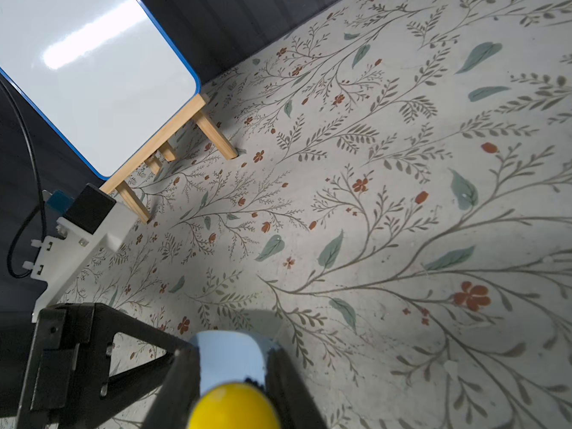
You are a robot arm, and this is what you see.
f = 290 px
the yellow-handled screwdriver near (235,422) depth value: 5.9 centimetres.
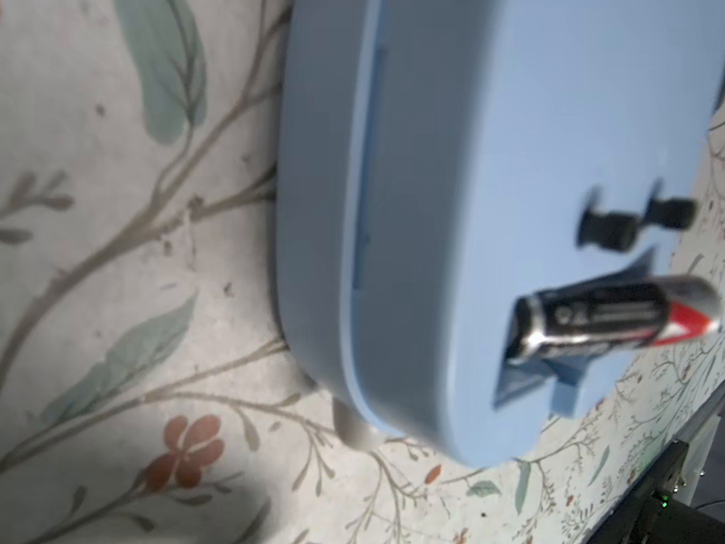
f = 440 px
the alarm near (510,129) depth value: 5.7 centimetres.
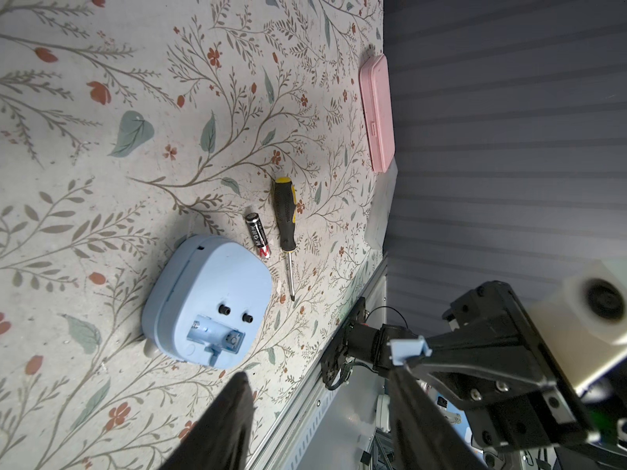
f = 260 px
the spot at (9,311) depth value: 13.4 centimetres.
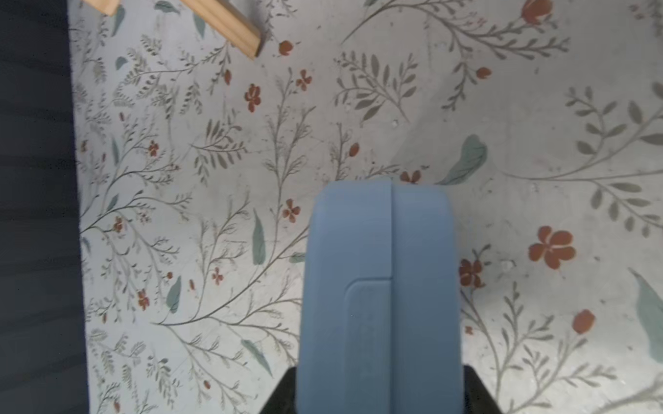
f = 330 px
the spot at (172,179) depth value: 28.7 centimetres.
